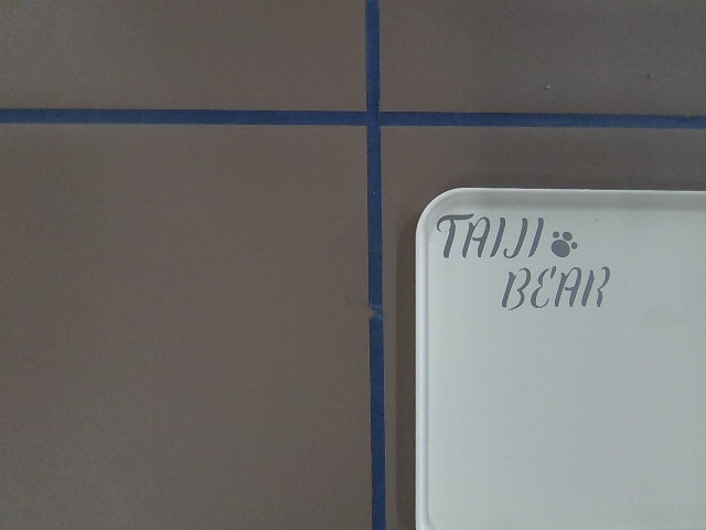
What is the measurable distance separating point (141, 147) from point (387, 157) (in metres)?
0.169

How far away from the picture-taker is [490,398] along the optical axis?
0.369 m

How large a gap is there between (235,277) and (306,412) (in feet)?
0.350

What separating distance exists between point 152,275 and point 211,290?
41 millimetres

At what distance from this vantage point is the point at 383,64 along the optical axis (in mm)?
361

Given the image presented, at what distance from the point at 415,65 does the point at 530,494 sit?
1.044 ft

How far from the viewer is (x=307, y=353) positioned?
1.183 feet

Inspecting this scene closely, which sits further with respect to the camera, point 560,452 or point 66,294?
point 560,452

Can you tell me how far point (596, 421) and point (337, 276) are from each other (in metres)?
0.218

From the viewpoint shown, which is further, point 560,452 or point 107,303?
point 560,452

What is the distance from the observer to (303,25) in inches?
14.02

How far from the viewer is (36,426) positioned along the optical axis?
34.7 cm

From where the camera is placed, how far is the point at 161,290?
1.154 feet

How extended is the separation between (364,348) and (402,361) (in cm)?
2.9

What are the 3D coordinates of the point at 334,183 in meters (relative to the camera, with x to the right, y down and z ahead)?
(-0.013, -0.059, 0.360)

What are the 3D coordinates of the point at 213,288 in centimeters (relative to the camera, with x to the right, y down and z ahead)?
(-9.7, 1.4, 35.5)

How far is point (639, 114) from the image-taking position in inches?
14.85

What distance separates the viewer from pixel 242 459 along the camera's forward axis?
35.8cm

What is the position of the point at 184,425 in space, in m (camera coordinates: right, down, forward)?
(-0.117, 0.109, 0.355)

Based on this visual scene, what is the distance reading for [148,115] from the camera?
1.145 ft
